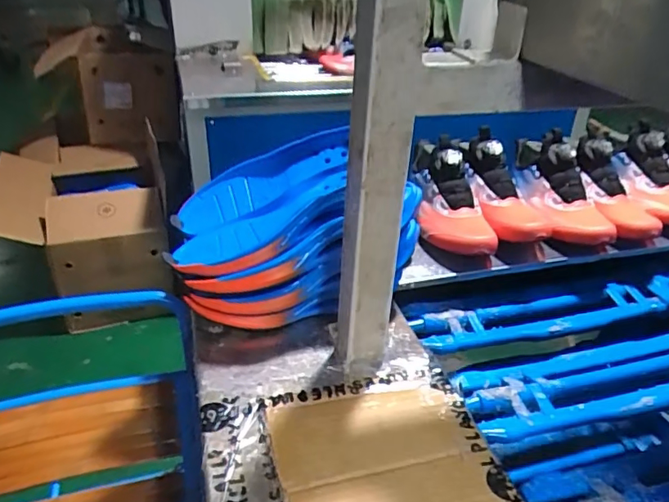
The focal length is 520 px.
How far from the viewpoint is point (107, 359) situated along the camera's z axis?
5.269 ft

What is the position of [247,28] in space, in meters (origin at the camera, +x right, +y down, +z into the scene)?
(-0.331, -0.848, 1.976)

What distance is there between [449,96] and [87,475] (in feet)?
2.087

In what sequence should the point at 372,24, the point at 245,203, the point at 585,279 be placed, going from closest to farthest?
the point at 372,24, the point at 245,203, the point at 585,279

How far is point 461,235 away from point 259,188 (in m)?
0.277

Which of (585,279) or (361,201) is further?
(585,279)

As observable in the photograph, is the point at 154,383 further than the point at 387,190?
Yes

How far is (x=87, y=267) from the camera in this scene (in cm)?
158.3

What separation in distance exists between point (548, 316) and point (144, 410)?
581 mm

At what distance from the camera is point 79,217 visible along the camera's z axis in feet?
5.320

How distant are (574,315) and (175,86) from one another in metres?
1.868

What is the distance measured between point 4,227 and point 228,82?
826 millimetres

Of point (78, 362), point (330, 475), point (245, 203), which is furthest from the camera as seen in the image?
point (78, 362)

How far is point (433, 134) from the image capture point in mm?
805

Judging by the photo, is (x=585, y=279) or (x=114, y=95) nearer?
(x=585, y=279)

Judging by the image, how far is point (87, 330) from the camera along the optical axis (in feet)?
5.525

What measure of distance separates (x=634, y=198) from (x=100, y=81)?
2073 millimetres

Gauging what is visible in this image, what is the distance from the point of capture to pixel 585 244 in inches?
28.35

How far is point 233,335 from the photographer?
57.9 centimetres

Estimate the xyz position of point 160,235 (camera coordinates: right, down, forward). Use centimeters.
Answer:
(-54.7, -4.8, 163.4)

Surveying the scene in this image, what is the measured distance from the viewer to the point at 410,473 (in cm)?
42.5

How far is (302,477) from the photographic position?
0.417 metres

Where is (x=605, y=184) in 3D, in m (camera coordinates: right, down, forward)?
(0.417, -0.103, 0.800)
